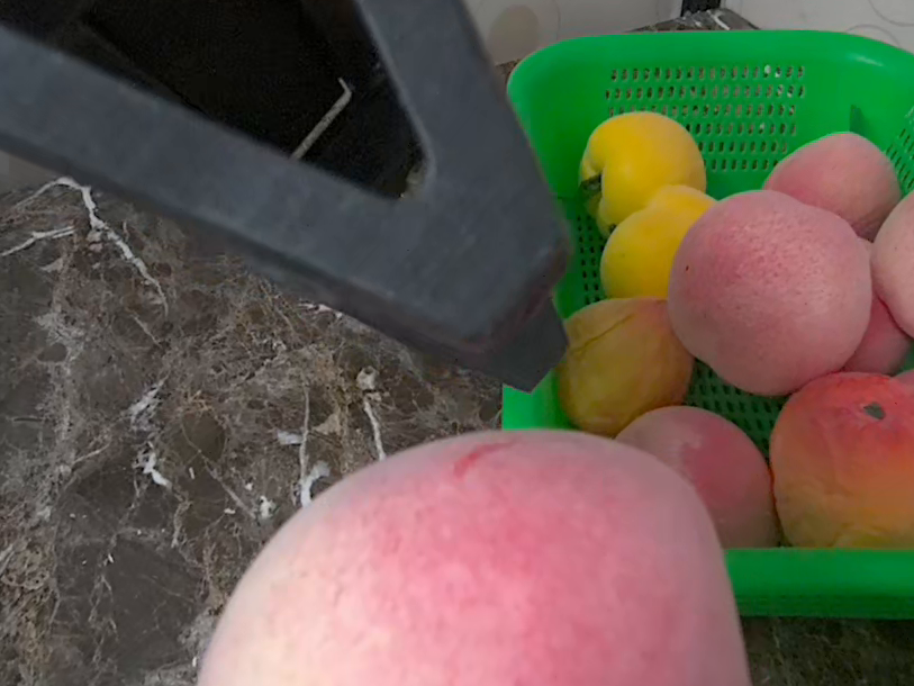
(1) 18 centimetres wide hole, the pink peach at 772,281 pass or not
A: Yes
B: No
Solution: A
